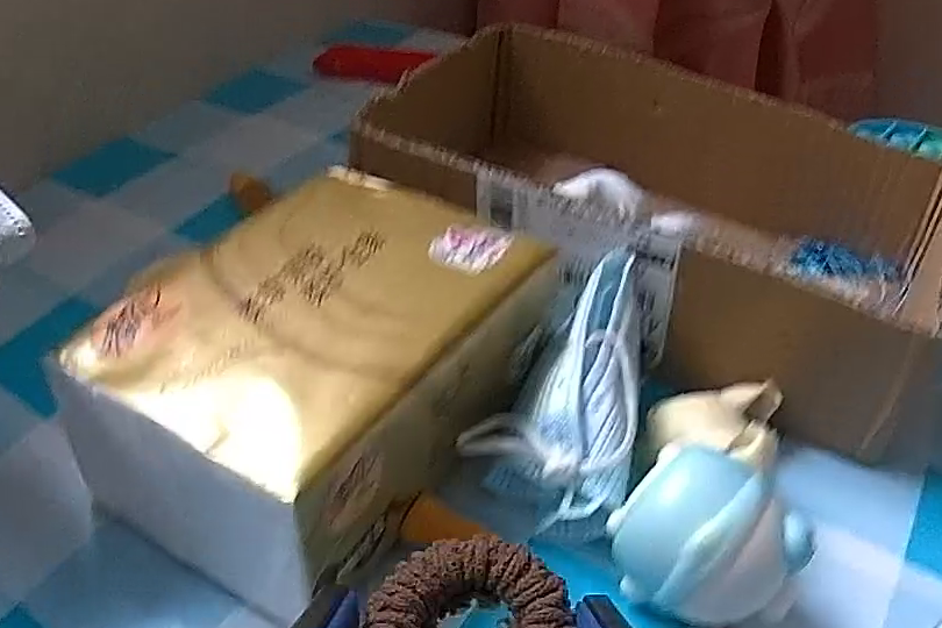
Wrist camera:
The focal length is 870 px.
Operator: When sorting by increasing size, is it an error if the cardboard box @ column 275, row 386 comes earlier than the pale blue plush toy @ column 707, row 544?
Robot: yes
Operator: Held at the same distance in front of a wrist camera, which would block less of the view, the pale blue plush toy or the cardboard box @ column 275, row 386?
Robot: the pale blue plush toy
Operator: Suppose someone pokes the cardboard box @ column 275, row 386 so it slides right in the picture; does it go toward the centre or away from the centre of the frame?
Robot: toward the centre
